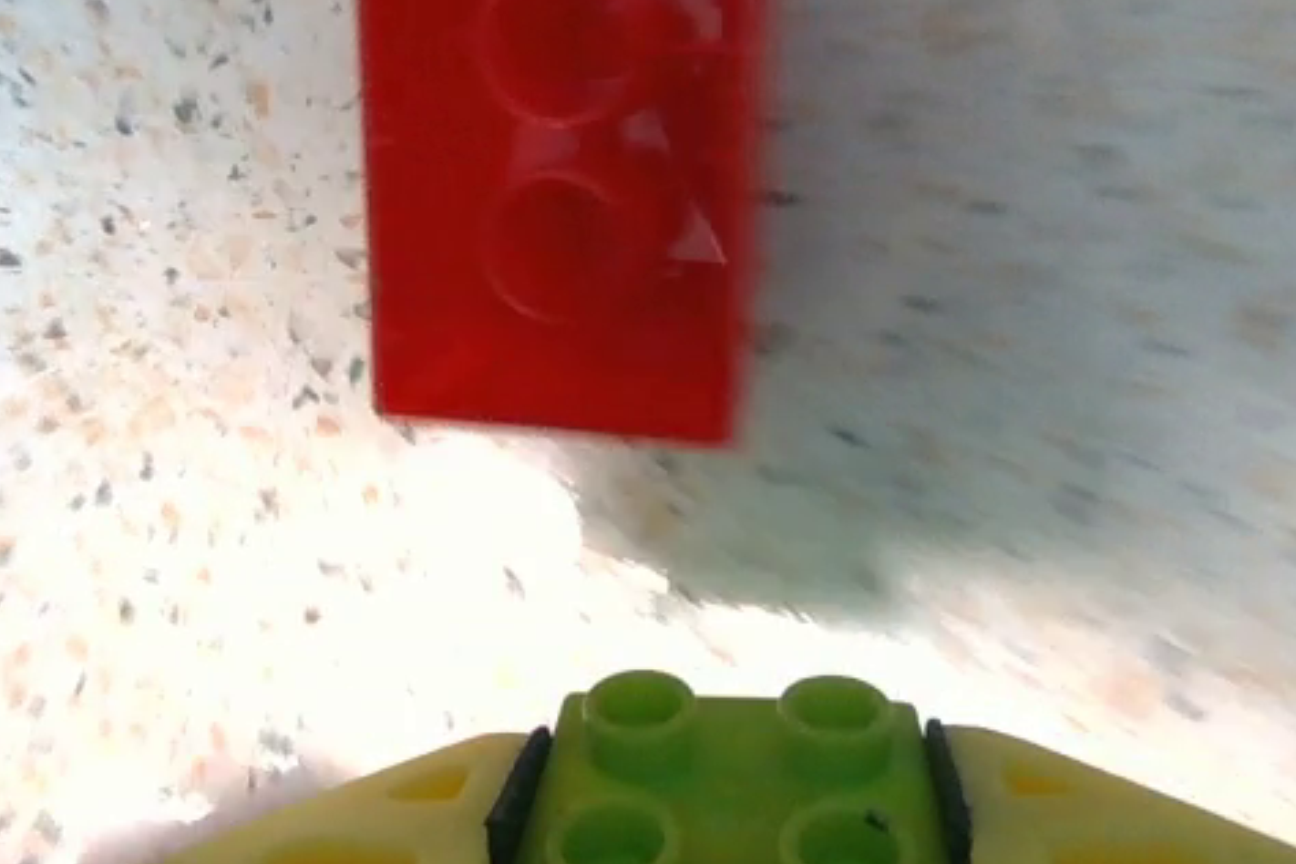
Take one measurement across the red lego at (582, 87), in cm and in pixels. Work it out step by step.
True span ≈ 3.2 cm
Endpoints: (362, 87), (764, 87)
Apparent span = 764 − 362 = 402 px
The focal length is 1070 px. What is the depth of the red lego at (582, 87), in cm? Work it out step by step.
Depth = focal length × true span / apparent span = 1070 × 3.2 / 402 = 8.5 cm
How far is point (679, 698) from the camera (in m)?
0.09
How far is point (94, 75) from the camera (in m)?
0.11
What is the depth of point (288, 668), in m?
0.13
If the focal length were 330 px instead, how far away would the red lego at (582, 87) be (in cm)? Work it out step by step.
Depth = focal length × true span / apparent span = 330 × 3.2 / 402 = 2.6 cm
